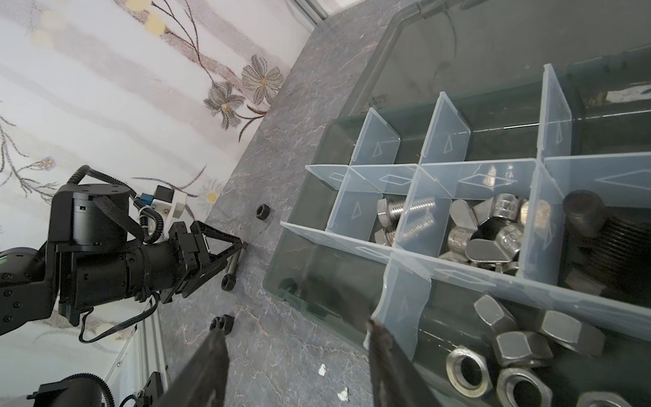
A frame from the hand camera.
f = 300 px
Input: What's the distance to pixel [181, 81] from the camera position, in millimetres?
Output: 600
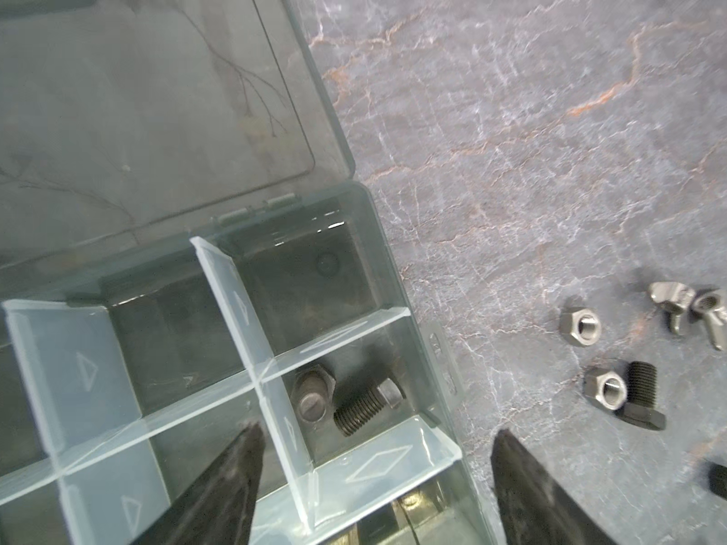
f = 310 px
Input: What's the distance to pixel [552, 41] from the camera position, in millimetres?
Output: 240
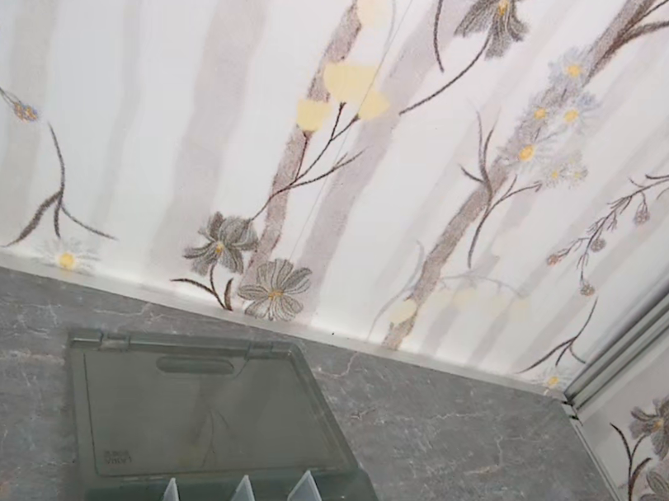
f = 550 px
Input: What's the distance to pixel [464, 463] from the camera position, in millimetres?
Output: 746
